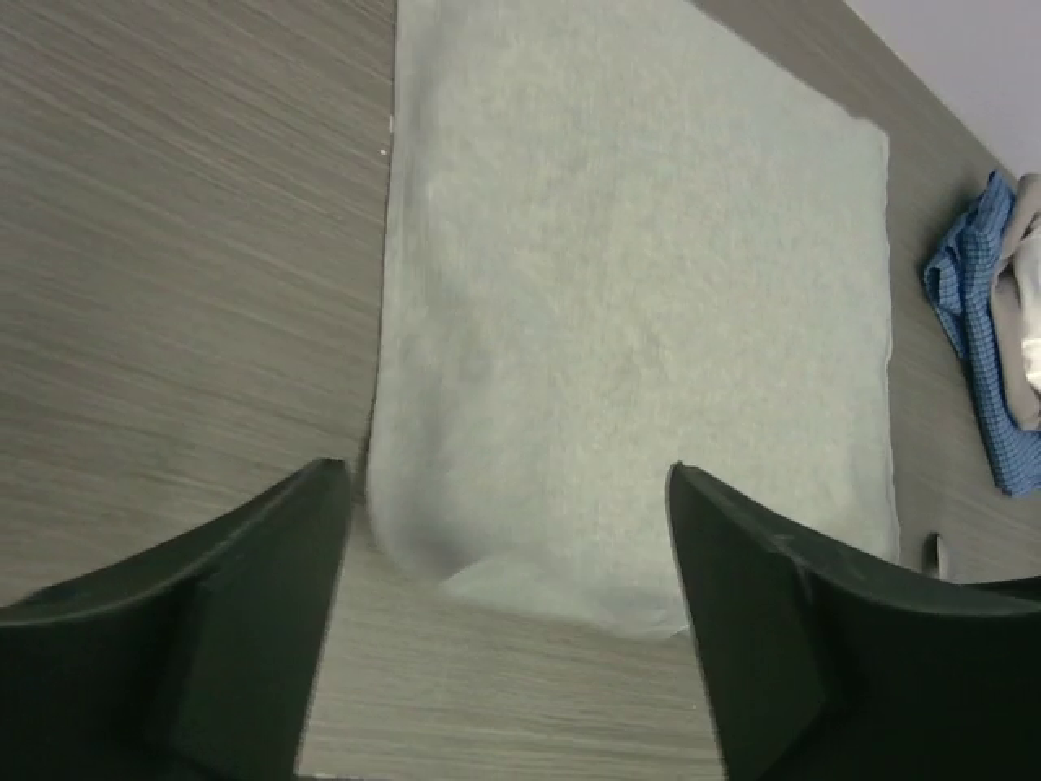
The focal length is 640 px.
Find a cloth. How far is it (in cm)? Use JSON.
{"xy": [960, 272], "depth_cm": 61.3}
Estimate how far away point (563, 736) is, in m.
0.374
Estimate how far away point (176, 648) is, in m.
0.072
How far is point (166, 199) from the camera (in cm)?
29.2
